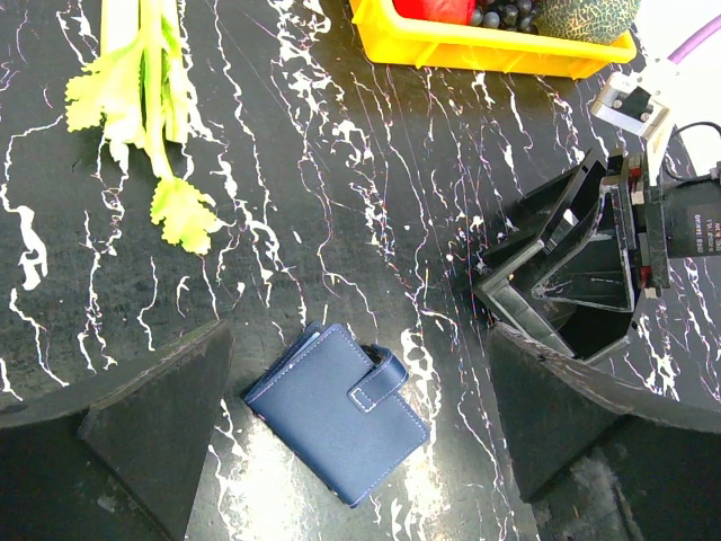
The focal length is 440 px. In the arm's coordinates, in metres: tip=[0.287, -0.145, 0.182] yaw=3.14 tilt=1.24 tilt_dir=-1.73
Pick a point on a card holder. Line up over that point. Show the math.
Card holder: at (329, 400)
Where the gripper would land: (249, 378)
Offset right in the picture ≈ 0.049 m
Offset up in the picture ≈ -0.014 m
Picture right, in the arm's axes = (cos(yaw), sin(yaw)) = (cos(3.14), sin(3.14)) = (-1.000, 0.002)
Picture up, in the arm's axes = (-sin(yaw), cos(yaw)) = (-0.002, -1.000)
Move = offset right × picture right + offset up × picture up = 0.049 × (-1.000, 0.002) + (-0.014) × (-0.002, -1.000) = (-0.049, 0.014) m
Target = tip + move = (0.287, -0.145) + (-0.049, 0.014) = (0.238, -0.131) m
Distance to move = √((-0.049)² + 0.014²) = 0.051 m
Already lined up (within 0.02 m)? 0.051 ≥ 0.02, so no
